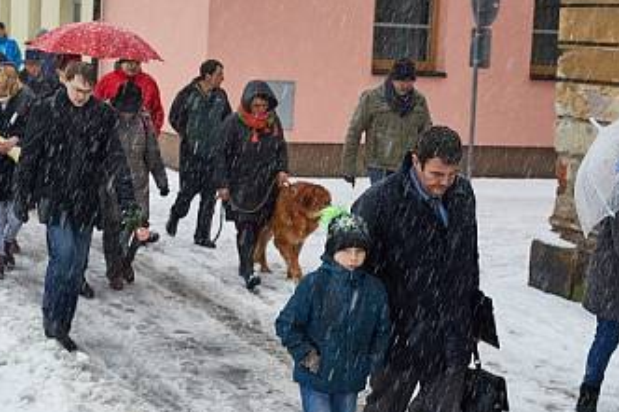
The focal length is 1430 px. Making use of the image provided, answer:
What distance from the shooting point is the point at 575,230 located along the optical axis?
39.0 feet

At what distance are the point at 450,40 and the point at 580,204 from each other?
38.5ft

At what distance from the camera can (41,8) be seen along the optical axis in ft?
81.0

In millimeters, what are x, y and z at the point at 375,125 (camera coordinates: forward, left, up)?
(12841, -582, 713)

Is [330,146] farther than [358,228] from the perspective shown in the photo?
Yes

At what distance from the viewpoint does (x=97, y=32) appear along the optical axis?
11843 millimetres

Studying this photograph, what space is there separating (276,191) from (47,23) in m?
13.8

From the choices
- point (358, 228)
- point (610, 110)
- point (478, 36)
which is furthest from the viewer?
point (478, 36)

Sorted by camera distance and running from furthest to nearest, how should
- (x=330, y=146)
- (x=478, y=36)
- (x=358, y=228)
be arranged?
1. (x=330, y=146)
2. (x=478, y=36)
3. (x=358, y=228)

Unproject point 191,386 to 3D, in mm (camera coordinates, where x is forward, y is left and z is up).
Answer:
(8350, 690, -1055)

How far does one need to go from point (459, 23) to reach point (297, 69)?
2.41 metres

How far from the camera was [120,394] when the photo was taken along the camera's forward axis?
314 inches

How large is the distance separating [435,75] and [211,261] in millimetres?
7333

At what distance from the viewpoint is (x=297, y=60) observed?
1826 centimetres

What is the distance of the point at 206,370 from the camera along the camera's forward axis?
28.8ft

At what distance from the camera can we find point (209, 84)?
12743mm

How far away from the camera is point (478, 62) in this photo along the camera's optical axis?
14.1 m

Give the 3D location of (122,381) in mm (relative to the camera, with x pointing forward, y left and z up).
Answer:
(8329, 1093, -1024)

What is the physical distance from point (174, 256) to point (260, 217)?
1.46 metres

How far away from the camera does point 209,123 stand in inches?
506

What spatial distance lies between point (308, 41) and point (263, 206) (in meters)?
7.16

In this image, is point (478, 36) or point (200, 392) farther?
point (478, 36)
